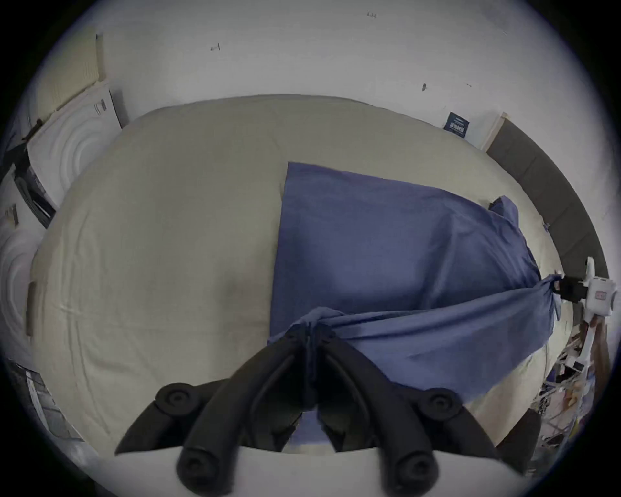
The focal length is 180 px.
(1) Is the separation between pixel (403,198) and the camera under 60 centimetres?
Solution: yes
(2) For this image, determine the depth of pixel (284,254). Use centimetres. No need to be exact. Spell it out.
Solution: nineteen centimetres
(3) So how far away from us is pixel (441,345) in this picture? Use centimetres. No need to be exact. Spell it out.
Solution: fifteen centimetres
(4) What is the range offset of pixel (359,213) behind pixel (264,258)? Use centimetres. No need to be exact. Spell it out.
Solution: four centimetres
(5) which of pixel (253,295) and pixel (185,131) does the camera see from farther away
Solution: pixel (185,131)
(6) Distance between pixel (359,213) and pixel (441,345) please
Use centimetres. No need to be exact. Spell it out.
Solution: nineteen centimetres
